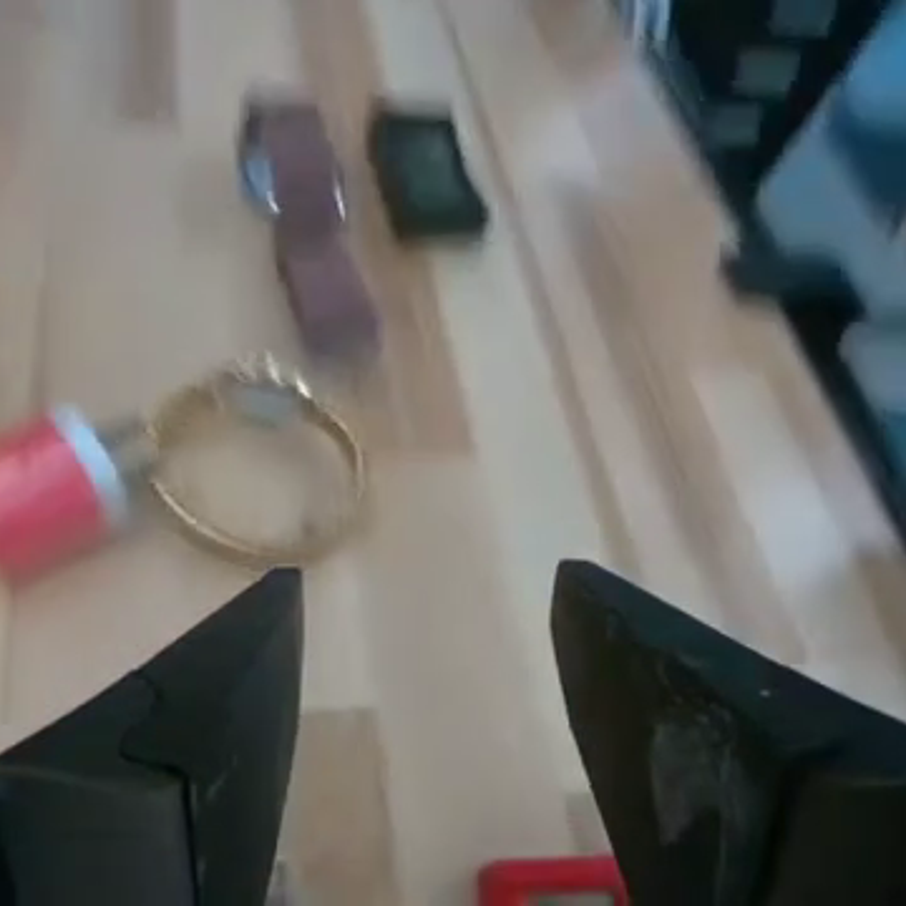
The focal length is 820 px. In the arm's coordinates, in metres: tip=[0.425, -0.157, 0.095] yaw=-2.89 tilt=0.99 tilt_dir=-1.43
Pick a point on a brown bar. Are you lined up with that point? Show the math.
Brown bar: at (315, 247)
Going straight down, the gripper lands at: (334, 798)
Error right in the picture ~ -0.014 m
Error up in the picture ~ 0.168 m
Picture right, in the arm's axes = (cos(yaw), sin(yaw)) = (cos(-2.89), sin(-2.89)) = (-0.969, -0.249)
Picture up, in the arm's axes = (-sin(yaw), cos(yaw)) = (0.249, -0.969)
Move = error right * picture right + error up * picture up = -0.014 * (-0.969, -0.249) + 0.168 * (0.249, -0.969) = (0.055, -0.159) m
Target = tip + move = (0.425, -0.157) + (0.055, -0.159) = (0.480, -0.316) m
Length of the move = sqrt(0.055**2 + (-0.159)**2) = 0.168 m
Lined up (within 0.02 m)? 0.168 >= 0.02, so no
